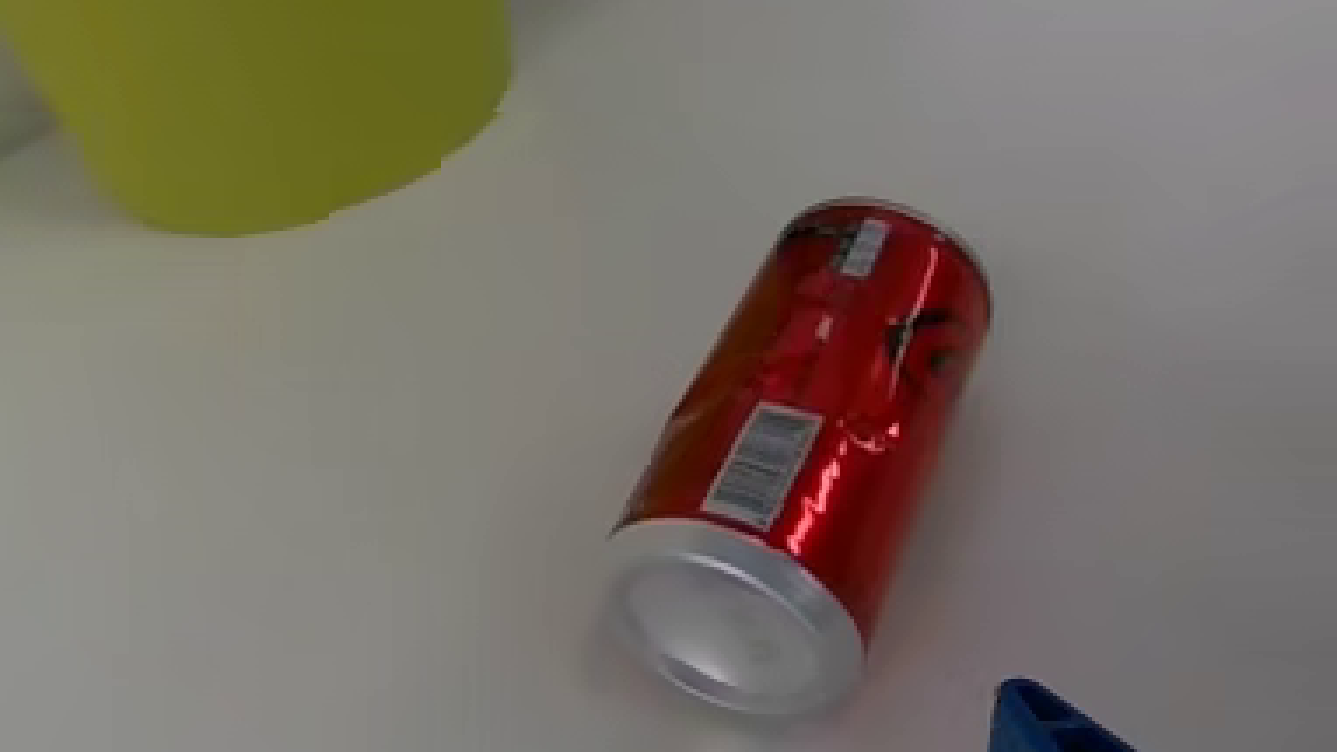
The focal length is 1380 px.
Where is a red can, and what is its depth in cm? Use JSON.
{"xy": [768, 533], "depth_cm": 24.3}
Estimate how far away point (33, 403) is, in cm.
41.3
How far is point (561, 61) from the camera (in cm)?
49.3
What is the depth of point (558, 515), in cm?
32.5
